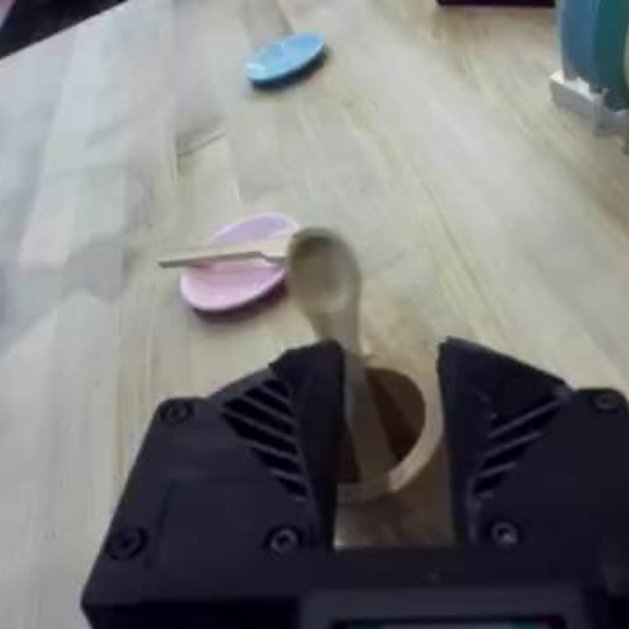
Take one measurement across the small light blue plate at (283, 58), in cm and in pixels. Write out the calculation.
True size ~ 7.5 cm
Edge pixels: (248, 77), (323, 40)
Size in the image = sqrt((323 - 248)**2 + (77 - 40)**2) = 84 px
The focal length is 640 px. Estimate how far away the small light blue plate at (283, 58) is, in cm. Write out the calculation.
Depth = focal length * true size / size in the image = 640 * 7.5 / 84 = 57.1 cm
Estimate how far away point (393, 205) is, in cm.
38.3
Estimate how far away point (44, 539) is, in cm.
29.4
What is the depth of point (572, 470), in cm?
12.5
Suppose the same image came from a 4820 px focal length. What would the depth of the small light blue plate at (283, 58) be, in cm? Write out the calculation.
Depth = focal length * true size / size in the image = 4820 * 7.5 / 84 = 430.4 cm
